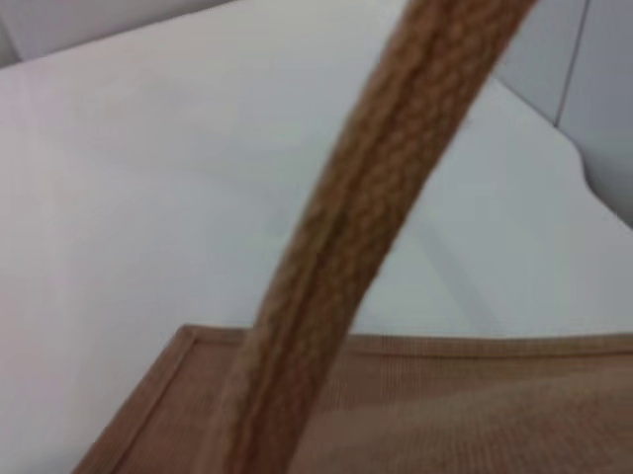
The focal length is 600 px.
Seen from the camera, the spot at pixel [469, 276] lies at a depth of 384mm.
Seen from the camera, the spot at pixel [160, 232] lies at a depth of 439mm.
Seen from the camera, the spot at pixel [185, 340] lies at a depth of 365mm.
